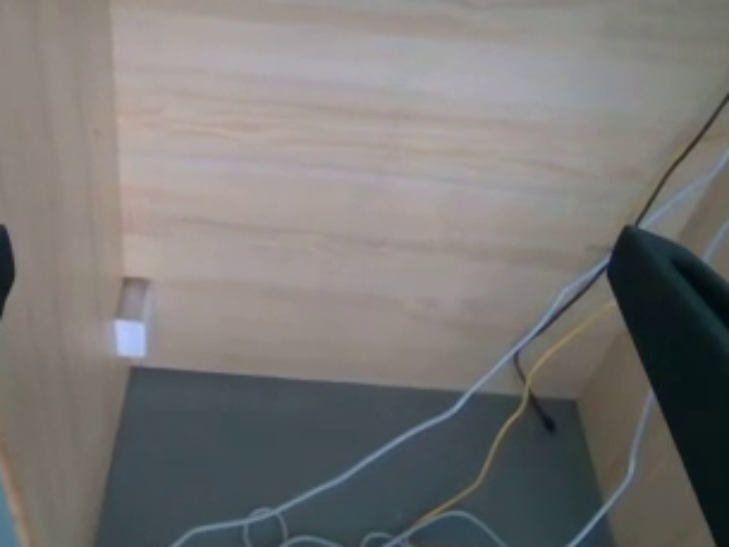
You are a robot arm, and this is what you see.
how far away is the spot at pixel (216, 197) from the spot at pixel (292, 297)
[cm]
21.5 centimeters.
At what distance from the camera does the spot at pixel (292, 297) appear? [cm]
118.7 centimeters.
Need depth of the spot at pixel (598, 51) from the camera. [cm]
94.3 centimeters.
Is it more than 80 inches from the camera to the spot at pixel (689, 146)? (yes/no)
No.
